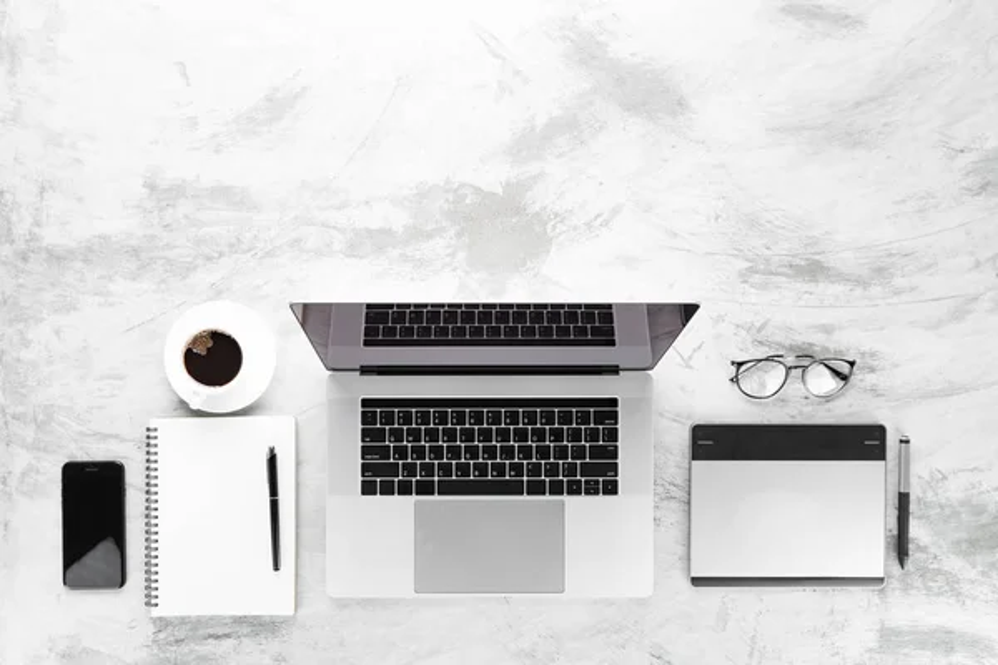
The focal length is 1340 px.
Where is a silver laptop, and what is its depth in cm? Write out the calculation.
Position in the image: (491, 446)
Edge pixels: (328, 446), (651, 443)
Apparent span = √((651 - 328)² + (446 - 443)²) = 323 px
True span ≈ 34.6 cm
Distance = focal length · true span / apparent span = 1340 · 34.6 / 323 = 143.5 cm
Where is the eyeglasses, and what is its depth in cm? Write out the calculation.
Position in the image: (780, 369)
Edge pixels: (732, 376), (852, 373)
Apparent span = √((852 - 732)² + (376 - 373)²) = 120 px
True span ≈ 13.2 cm
Distance = focal length · true span / apparent span = 1340 · 13.2 / 120 = 147.4 cm
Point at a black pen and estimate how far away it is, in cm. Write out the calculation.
Position in the image: (904, 497)
Edge pixels: (902, 567), (905, 436)
Apparent span = √((905 - 902)² + (567 - 436)²) = 131 px
True span ≈ 14.5 cm
Distance = focal length · true span / apparent span = 1340 · 14.5 / 131 = 148.3 cm
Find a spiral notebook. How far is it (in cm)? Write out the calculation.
Position in the image: (218, 516)
Edge pixels: (217, 614), (218, 418)
Apparent span = √((218 - 217)² + (614 - 418)²) = 196 px
True span ≈ 21.5 cm
Distance = focal length · true span / apparent span = 1340 · 21.5 / 196 = 147.0 cm
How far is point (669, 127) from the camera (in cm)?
148.0
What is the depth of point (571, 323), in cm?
136.3
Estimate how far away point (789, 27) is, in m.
1.48
